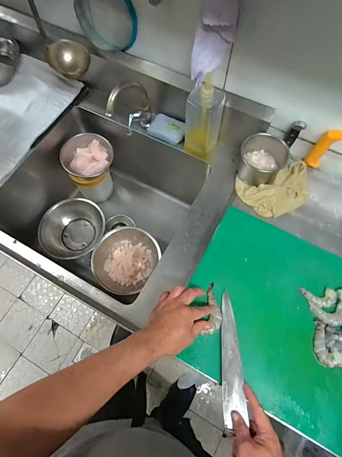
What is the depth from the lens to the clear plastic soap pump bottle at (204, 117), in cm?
72.2
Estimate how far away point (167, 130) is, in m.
0.822
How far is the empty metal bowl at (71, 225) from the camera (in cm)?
103.7
